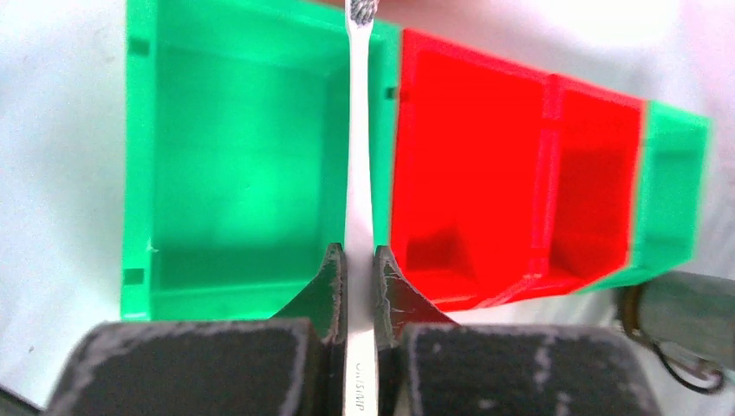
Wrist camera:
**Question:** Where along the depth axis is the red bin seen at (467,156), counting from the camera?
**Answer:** The camera is 30 cm from the red bin seen at (467,156).

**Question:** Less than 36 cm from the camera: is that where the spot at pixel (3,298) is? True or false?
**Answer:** True.

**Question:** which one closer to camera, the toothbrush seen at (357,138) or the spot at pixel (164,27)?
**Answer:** the toothbrush seen at (357,138)

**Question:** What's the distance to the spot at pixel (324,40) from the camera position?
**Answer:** Roughly 19 cm.

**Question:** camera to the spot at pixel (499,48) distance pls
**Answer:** The depth is 33 cm.

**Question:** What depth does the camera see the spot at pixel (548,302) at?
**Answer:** Around 39 cm.

